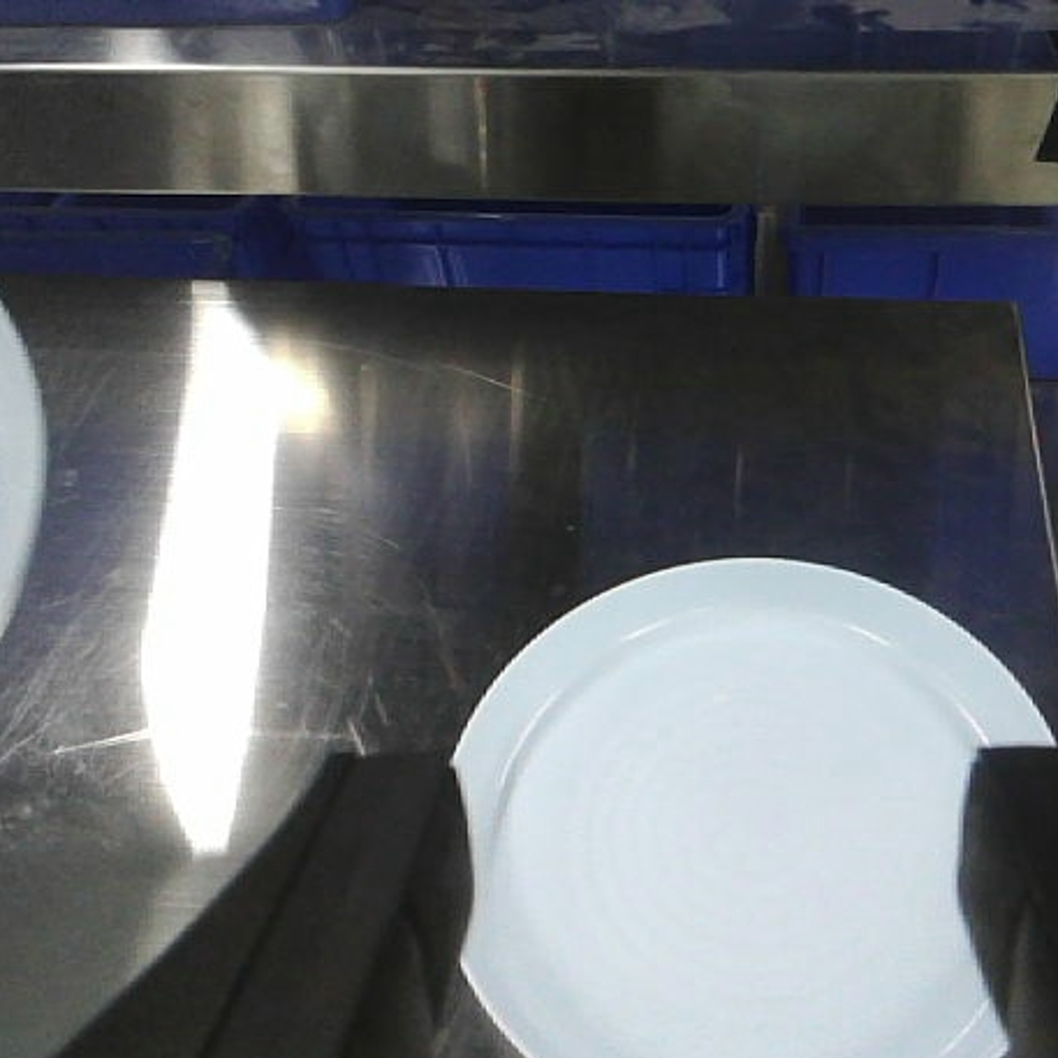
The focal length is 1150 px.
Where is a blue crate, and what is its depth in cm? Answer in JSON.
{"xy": [593, 248], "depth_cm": 96.5}
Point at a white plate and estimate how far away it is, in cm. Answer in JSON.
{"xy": [711, 774], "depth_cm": 35.6}
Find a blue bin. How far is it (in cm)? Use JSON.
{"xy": [172, 225], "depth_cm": 90.0}
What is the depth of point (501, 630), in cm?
40.0
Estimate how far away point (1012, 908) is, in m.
0.09
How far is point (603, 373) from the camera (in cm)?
49.2
